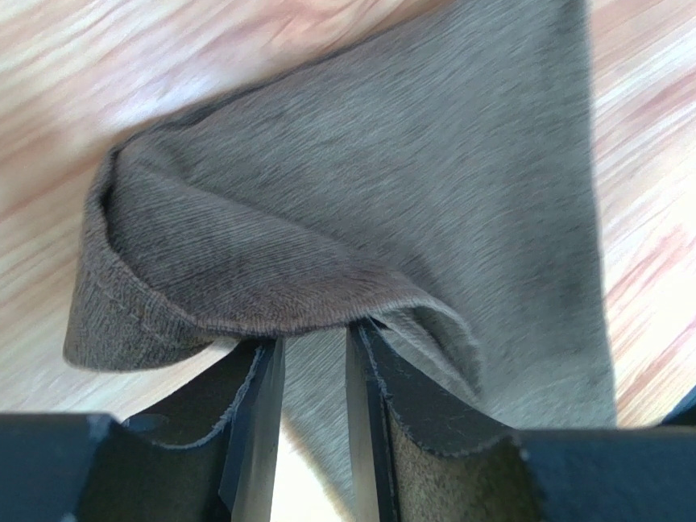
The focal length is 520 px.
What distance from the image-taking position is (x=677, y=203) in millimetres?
304

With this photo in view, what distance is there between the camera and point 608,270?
11.26 inches

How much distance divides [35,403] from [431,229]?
0.141 m

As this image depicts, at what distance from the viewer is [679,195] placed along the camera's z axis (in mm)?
302

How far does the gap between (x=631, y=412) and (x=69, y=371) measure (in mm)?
357

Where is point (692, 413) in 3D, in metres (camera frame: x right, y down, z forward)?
(0.111, 0.050, 0.175)

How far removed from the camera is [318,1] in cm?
14.7

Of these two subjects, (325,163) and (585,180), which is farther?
(585,180)

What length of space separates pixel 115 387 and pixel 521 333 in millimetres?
179

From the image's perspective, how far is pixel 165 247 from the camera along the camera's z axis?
138 millimetres

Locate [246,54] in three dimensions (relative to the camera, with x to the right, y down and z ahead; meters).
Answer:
(-0.028, -0.056, 0.141)

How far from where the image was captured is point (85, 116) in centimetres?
12.3

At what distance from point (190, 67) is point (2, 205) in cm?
5.7

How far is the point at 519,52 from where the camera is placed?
194mm

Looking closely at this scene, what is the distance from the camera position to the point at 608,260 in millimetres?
283

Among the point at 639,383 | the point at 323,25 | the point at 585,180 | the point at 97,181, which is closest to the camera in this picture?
the point at 97,181

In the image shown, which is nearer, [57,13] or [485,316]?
[57,13]
